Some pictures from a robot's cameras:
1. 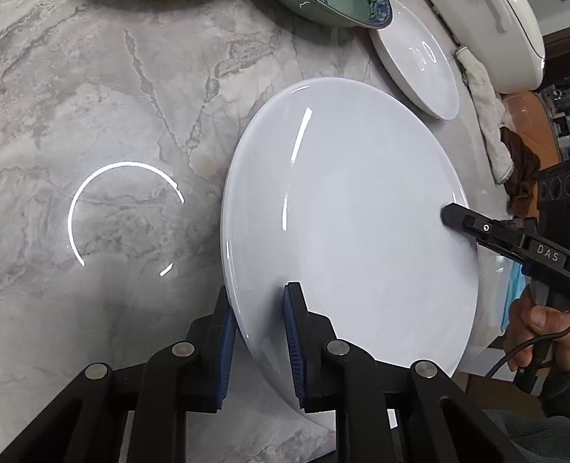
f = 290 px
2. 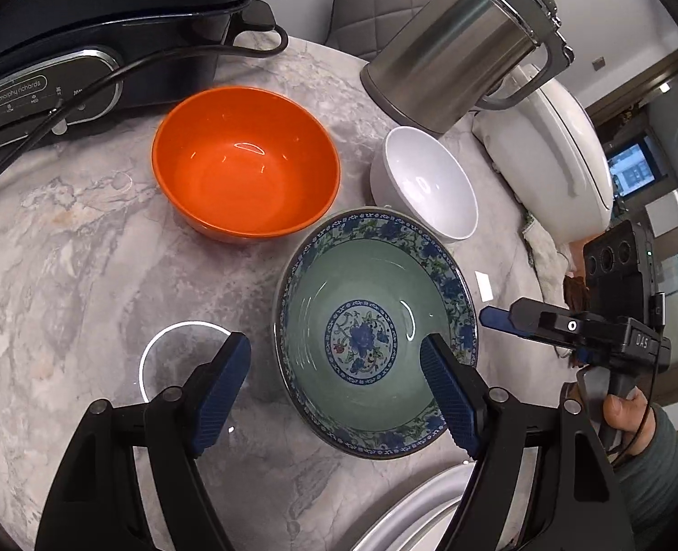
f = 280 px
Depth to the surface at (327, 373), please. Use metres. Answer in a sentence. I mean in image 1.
Relative to the camera, the surface at (327, 373) sits at a depth of 0.08 m.

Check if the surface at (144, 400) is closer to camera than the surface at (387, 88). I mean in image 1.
Yes.

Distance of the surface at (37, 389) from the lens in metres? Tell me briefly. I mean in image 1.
The scene depth at the surface at (37, 389) is 0.11 m.

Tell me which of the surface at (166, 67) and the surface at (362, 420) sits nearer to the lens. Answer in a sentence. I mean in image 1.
Of the surface at (166, 67) and the surface at (362, 420), the one in front from the camera's view is the surface at (362, 420).

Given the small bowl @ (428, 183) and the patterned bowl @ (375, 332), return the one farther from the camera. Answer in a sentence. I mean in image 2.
Between the small bowl @ (428, 183) and the patterned bowl @ (375, 332), the more distant from the lens is the small bowl.

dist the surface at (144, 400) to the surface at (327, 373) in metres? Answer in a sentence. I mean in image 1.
Measured point to point, the surface at (144, 400) and the surface at (327, 373) are 0.05 m apart.

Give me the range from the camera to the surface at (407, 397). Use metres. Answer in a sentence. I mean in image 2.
Along the camera's viewing axis, the surface at (407, 397) is 0.20 m out.

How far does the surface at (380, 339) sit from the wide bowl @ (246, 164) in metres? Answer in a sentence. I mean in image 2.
The distance separating the wide bowl @ (246, 164) and the surface at (380, 339) is roughly 0.17 m.

